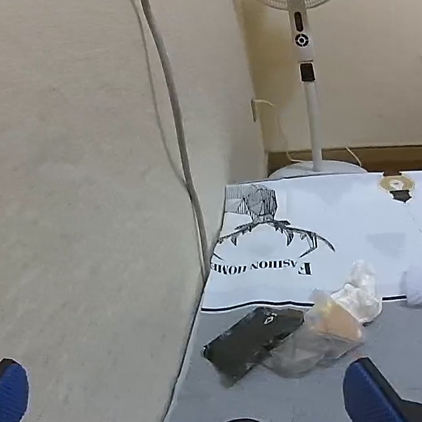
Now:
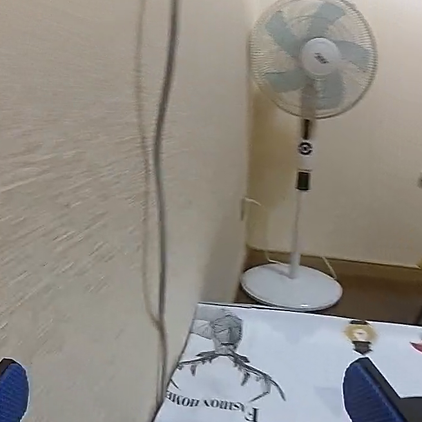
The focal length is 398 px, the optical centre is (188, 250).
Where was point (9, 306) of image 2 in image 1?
[12, 94]
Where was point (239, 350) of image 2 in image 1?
[277, 216]
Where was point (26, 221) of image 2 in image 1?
[22, 21]
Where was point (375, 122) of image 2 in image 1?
[366, 6]
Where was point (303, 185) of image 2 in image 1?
[308, 77]
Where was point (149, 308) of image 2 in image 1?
[173, 163]
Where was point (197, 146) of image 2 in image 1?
[189, 24]
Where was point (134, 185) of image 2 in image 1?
[129, 31]
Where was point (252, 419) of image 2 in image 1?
[305, 272]
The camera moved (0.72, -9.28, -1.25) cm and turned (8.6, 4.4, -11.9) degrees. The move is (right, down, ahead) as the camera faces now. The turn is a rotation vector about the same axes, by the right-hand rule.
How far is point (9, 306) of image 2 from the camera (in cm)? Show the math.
Match in image 1: (12, 94)
Lens distortion: too large to triangulate
Depth by eye ≈ 18.0 cm
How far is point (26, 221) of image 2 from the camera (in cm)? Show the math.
Match in image 1: (22, 21)
Lens distortion: too large to triangulate
Depth by eye ≈ 18.8 cm
